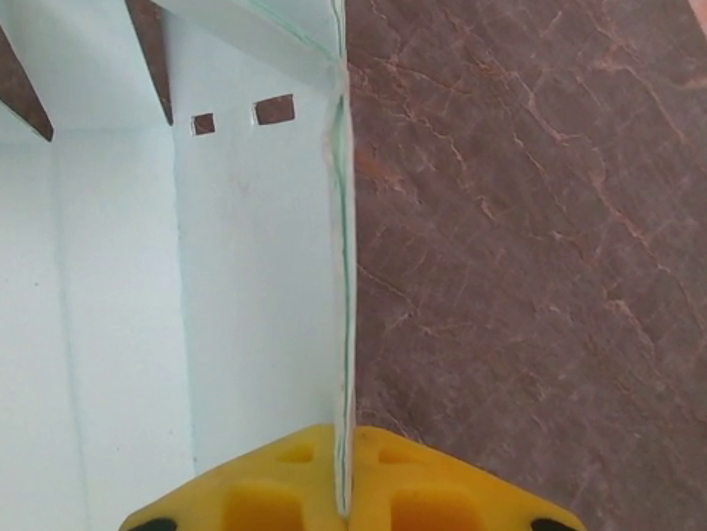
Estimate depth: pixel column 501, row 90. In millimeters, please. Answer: Seen from the camera, pixel column 501, row 90 lies at a depth of 301mm.
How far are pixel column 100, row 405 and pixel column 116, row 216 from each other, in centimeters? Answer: The direct distance between pixel column 100, row 405 and pixel column 116, row 216 works out to 6.5cm.
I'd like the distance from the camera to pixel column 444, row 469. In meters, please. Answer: The distance from the camera to pixel column 444, row 469 is 0.077m.
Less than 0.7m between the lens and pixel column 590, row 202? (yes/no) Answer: yes
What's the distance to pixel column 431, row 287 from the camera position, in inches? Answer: Looking through the camera, pixel column 431, row 287 is about 10.9in away.
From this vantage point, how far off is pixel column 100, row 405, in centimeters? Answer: From where the picture was taken, pixel column 100, row 405 is about 19.9cm away.
